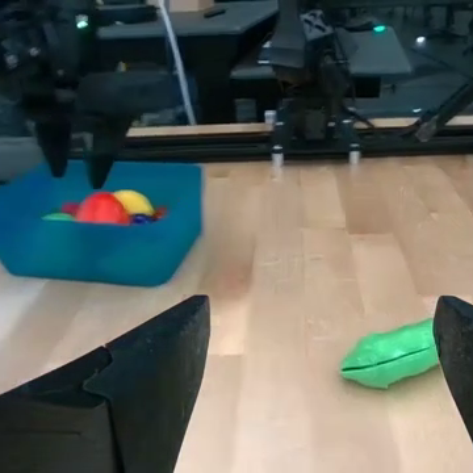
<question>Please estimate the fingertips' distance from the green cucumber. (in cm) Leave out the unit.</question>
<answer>17</answer>
